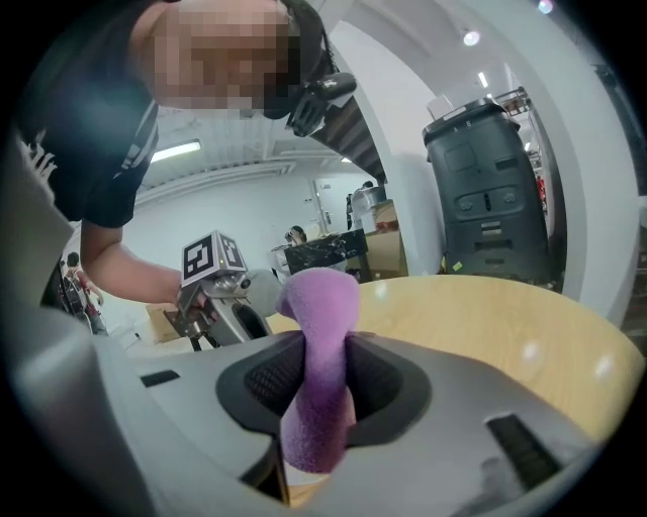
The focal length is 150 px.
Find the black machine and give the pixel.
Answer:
(491, 192)

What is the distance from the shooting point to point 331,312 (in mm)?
99

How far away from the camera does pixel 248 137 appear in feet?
6.56

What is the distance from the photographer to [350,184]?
3854mm

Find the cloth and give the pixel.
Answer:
[318, 343]

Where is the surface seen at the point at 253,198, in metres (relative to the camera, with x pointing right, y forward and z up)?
(-1.457, 2.886, 1.196)

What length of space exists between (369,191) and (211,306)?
2177 millimetres

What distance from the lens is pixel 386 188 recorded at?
61.91 inches

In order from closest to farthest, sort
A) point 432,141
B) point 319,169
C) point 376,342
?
point 376,342 → point 432,141 → point 319,169

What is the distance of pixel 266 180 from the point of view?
9.805ft

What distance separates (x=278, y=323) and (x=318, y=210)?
3.41 m

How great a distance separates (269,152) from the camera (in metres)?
2.31

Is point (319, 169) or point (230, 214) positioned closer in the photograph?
point (230, 214)

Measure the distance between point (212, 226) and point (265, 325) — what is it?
3.19 metres

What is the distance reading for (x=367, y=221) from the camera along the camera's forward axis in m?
1.65

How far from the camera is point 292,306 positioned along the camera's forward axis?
0.347 feet

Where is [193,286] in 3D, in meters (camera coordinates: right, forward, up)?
(-0.160, 0.153, -0.037)

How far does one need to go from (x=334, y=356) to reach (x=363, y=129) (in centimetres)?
254.7
